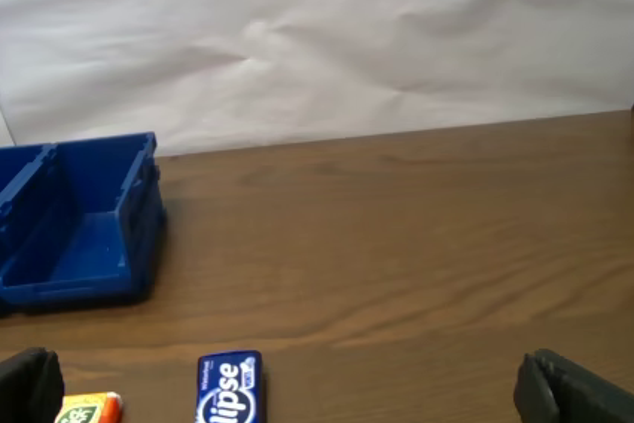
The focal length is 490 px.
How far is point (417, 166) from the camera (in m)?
0.560
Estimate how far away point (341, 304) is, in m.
0.366
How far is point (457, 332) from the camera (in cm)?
33.3
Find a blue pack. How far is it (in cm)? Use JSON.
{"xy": [229, 404], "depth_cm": 26.4}
